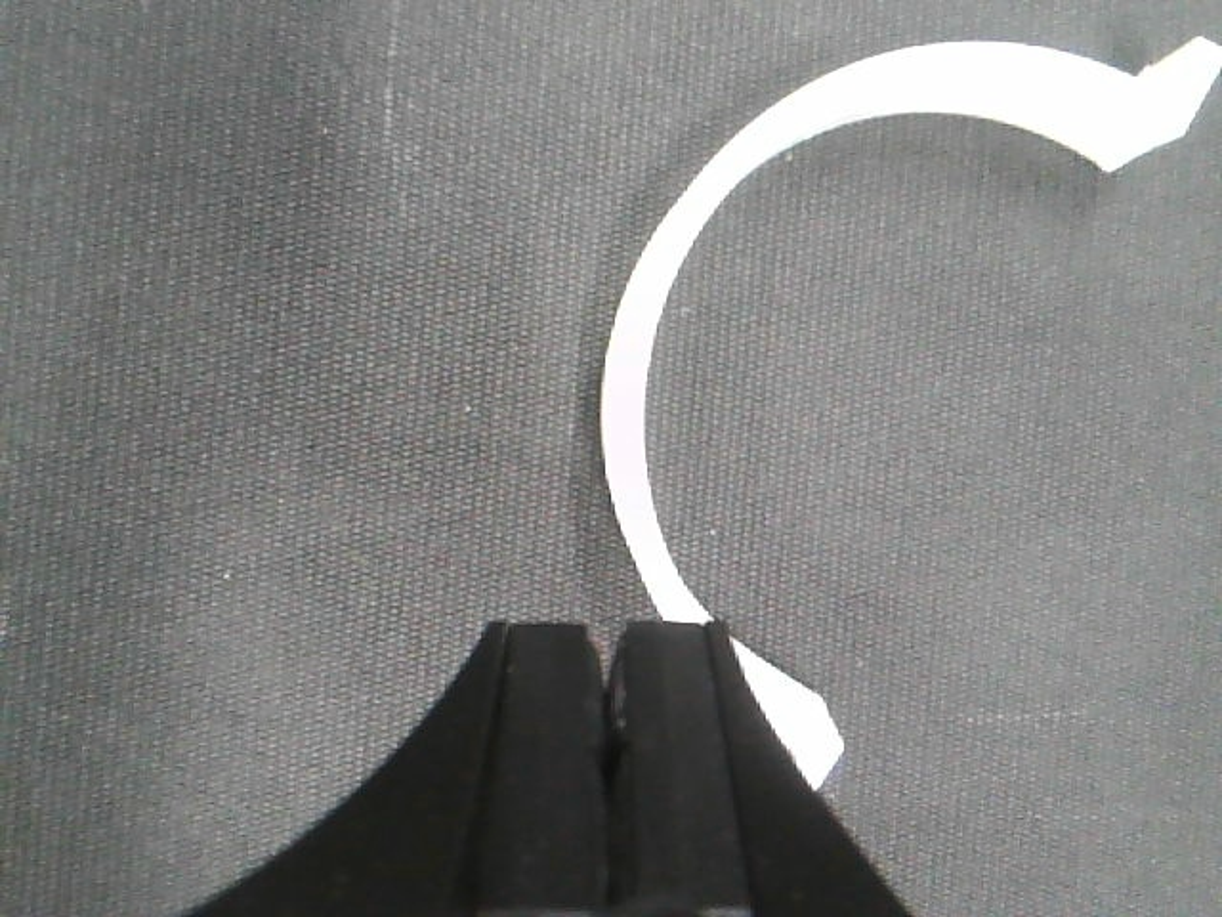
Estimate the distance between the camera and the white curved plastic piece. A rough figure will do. about 22 cm
